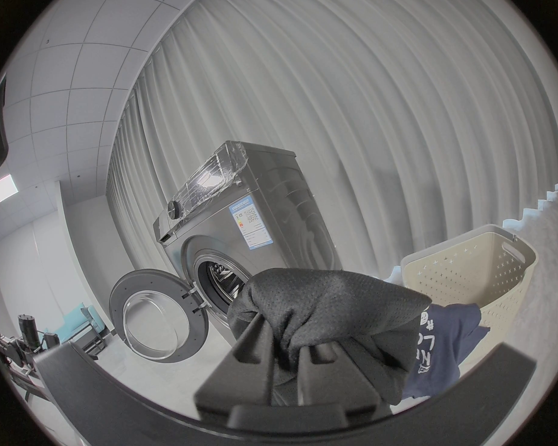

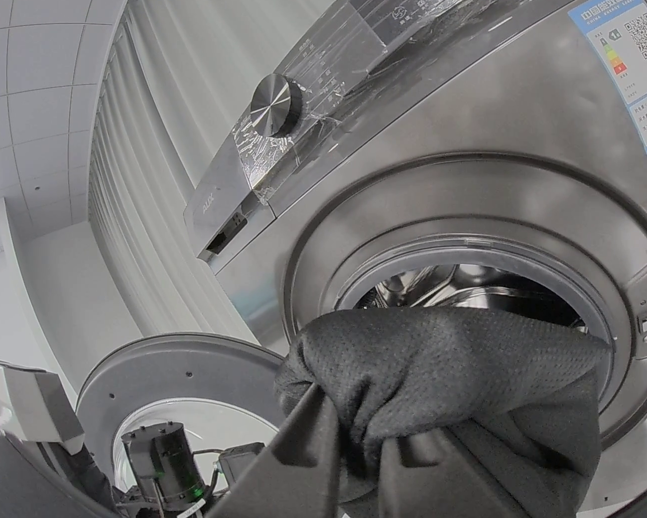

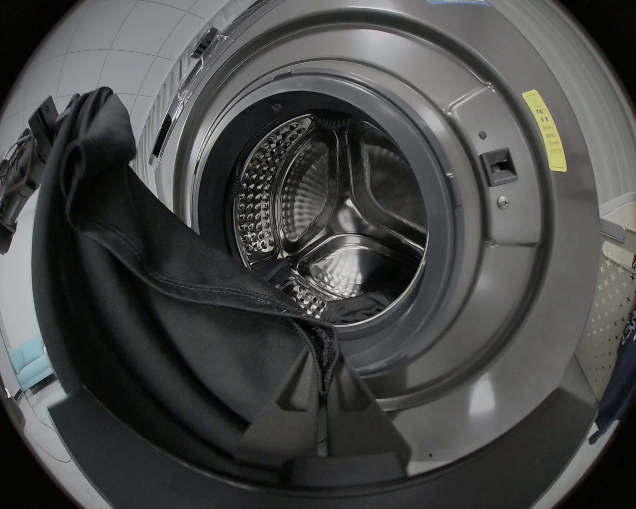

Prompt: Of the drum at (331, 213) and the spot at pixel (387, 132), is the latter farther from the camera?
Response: No.

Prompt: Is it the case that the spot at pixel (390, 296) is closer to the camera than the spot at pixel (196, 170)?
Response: No.

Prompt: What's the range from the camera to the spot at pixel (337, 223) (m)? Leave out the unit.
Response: 0.425

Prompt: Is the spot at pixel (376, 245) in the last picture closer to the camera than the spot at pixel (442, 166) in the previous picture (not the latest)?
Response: No.

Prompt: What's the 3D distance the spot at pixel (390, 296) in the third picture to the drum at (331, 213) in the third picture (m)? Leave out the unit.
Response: 0.246

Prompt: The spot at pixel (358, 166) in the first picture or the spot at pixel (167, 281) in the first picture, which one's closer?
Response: spot at pixel (167, 281) in the first picture

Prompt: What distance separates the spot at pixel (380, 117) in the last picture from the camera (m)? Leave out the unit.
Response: 0.089

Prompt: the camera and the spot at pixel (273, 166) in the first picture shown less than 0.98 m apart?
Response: Yes.

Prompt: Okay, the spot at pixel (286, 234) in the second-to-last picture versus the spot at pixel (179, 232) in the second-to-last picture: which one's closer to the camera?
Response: spot at pixel (286, 234) in the second-to-last picture

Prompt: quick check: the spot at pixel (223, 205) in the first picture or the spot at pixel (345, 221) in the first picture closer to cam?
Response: spot at pixel (223, 205) in the first picture

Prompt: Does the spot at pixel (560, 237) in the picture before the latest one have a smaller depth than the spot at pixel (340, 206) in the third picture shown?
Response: Yes.

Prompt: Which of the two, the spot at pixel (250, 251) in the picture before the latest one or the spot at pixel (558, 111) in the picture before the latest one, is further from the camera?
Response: spot at pixel (250, 251) in the picture before the latest one

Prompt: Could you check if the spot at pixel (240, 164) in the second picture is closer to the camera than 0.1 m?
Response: No.

